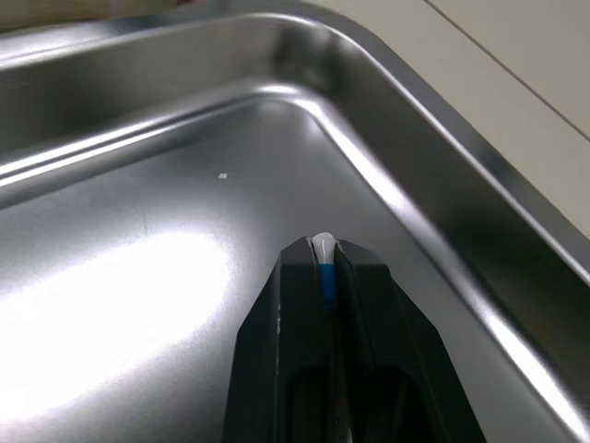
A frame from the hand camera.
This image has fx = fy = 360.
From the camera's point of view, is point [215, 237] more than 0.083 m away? yes
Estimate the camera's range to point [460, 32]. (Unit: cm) 18.7 cm from the camera.
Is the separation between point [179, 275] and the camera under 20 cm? yes
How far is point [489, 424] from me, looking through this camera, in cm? Roughly 9.5 cm from the viewpoint.
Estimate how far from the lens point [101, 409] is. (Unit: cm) Estimated at 8.4 cm.
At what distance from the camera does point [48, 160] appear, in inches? Its depth is about 4.4 in.
